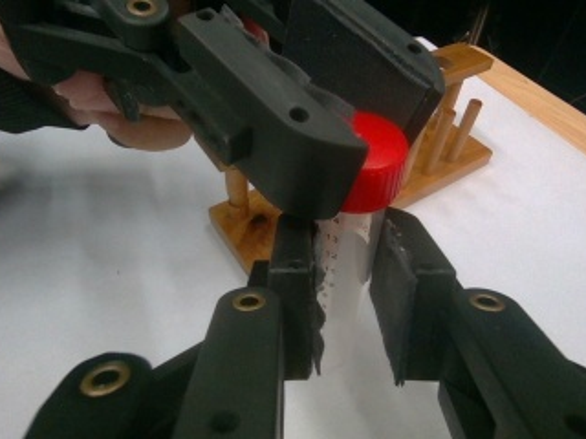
Query: How far into the scene is point (108,310), counting from the camera, in centimetres? Digits only.
Result: 24.8
Query: Of point (478,189) and point (6,355), which lies nearer to the camera?
Result: point (6,355)
Query: Which is closer to where the photo was taken from, point (541,299) or point (412,182)?
Result: point (541,299)
Query: By what amount is point (522,275) deeper than point (482,421), in centimetres? Digits only.
Result: 20.6
Query: How far apart are point (522,275) and point (108,310) in real space, point to point, in centimetres? Digits only.
Result: 27.5
Query: Compute the norm of the vector from point (412,182) to point (541,299). I need it in centimetres. Digits only.
Result: 12.1
Query: Measure point (478,189) to point (482,421), straight line. I need it in centimetres. Digits only.
Result: 29.9
